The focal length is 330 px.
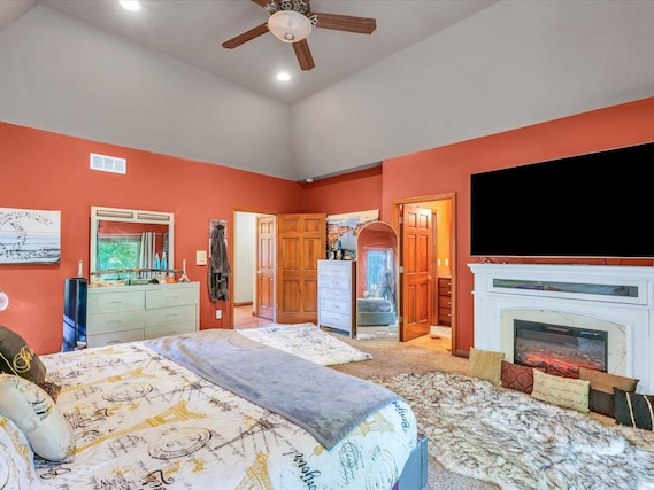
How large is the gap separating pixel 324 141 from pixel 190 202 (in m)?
2.32

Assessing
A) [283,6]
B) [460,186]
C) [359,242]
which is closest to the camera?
[283,6]

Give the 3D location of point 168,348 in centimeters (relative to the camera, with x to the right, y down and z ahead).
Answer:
(-113, 73, 233)

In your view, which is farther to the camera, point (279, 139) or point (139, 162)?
point (279, 139)

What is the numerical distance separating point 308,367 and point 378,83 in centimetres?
368

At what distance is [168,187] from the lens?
468 centimetres

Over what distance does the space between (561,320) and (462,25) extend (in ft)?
10.0

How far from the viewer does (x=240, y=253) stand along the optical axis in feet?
26.9

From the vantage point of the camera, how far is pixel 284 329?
4.80 metres

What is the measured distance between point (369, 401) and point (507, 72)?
347cm

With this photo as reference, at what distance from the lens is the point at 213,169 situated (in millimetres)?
5178

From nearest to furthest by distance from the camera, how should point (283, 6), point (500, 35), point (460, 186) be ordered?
point (283, 6) → point (500, 35) → point (460, 186)

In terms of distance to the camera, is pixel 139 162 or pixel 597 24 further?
pixel 139 162

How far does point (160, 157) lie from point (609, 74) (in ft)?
16.6

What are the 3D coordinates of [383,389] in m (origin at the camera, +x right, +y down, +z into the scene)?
(0.29, 0.74, 1.72)

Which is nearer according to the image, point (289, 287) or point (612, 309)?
point (612, 309)

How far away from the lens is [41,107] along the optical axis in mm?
3457

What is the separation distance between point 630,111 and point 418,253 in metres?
2.94

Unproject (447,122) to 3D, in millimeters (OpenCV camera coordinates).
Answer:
(1458, -1494, 4105)

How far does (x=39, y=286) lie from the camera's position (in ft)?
11.8

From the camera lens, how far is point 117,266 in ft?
13.7

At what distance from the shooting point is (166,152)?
4593mm

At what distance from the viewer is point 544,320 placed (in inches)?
132
